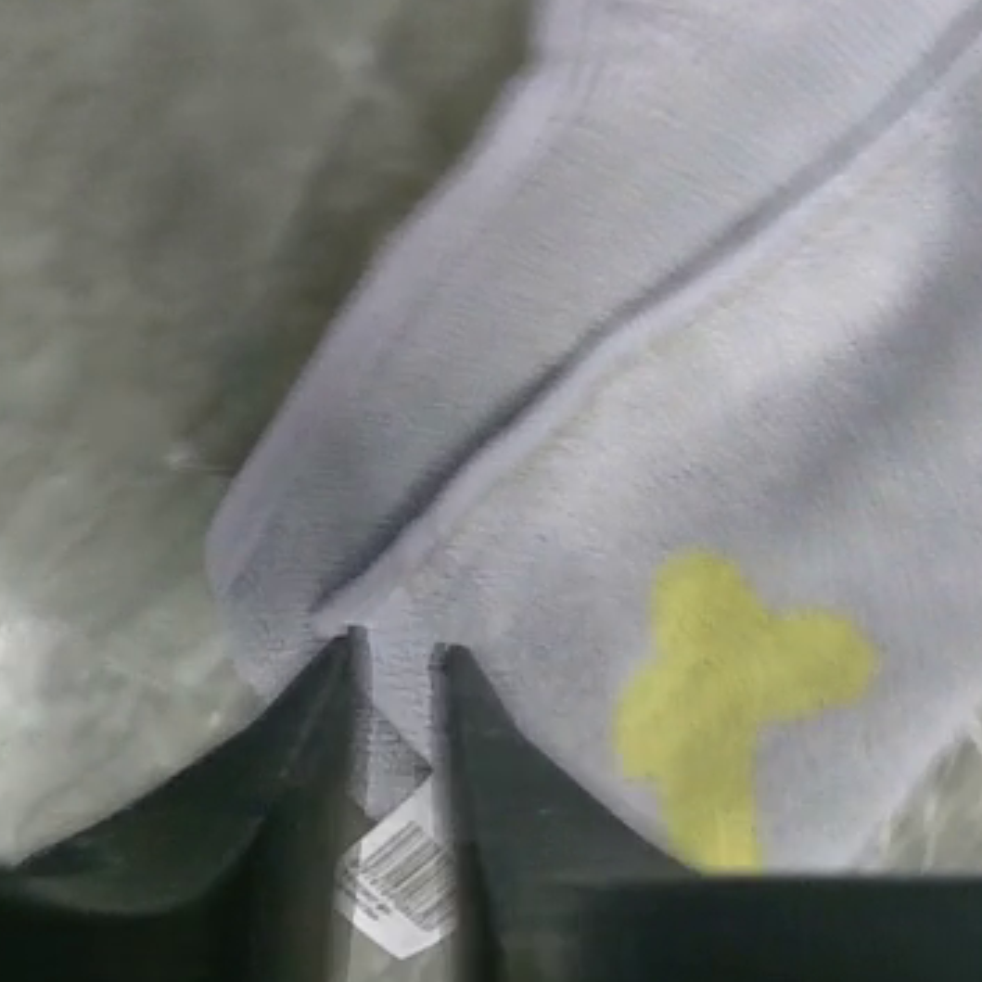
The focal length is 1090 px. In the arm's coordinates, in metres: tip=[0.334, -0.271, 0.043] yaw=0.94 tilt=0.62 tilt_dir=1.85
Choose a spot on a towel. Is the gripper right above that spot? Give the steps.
Towel: at (874, 260)
Going straight down, the gripper lands at: (331, 581)
Offset right in the picture ≈ 0.087 m
Offset up in the picture ≈ 0.049 m
Picture right, in the arm's axes = (cos(yaw), sin(yaw)) = (cos(0.94), sin(0.94)) = (0.590, 0.808)
Picture up, in the arm's axes = (-sin(yaw), cos(yaw)) = (-0.808, 0.590)
Move = offset right · picture right + offset up · picture up = 0.087 · (0.590, 0.808) + 0.049 · (-0.808, 0.590) = (0.012, 0.099) m
New position = tip + move = (0.334, -0.271) + (0.012, 0.099) = (0.346, -0.172) m
Distance to move = √(0.012² + 0.099²) = 0.100 m
Lined up (within 0.02 m)? 0.100 ≥ 0.02, so no
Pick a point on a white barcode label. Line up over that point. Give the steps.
White barcode label: at (399, 866)
Going straight down, the gripper lands at: (331, 581)
Offset right in the picture ≈ 0.012 m
Offset up in the picture ≈ -0.063 m
Picture right, in the arm's axes = (cos(yaw), sin(yaw)) = (cos(0.94), sin(0.94)) = (0.590, 0.808)
Picture up, in the arm's axes = (-sin(yaw), cos(yaw)) = (-0.808, 0.590)
Move = offset right · picture right + offset up · picture up = 0.012 · (0.590, 0.808) + (-0.063) · (-0.808, 0.590) = (0.058, -0.027) m
New position = tip + move = (0.334, -0.271) + (0.058, -0.027) = (0.392, -0.298) m
Distance to move = √(0.058² + (-0.027)²) = 0.064 m
Already lined up (within 0.02 m)? 0.064 ≥ 0.02, so no
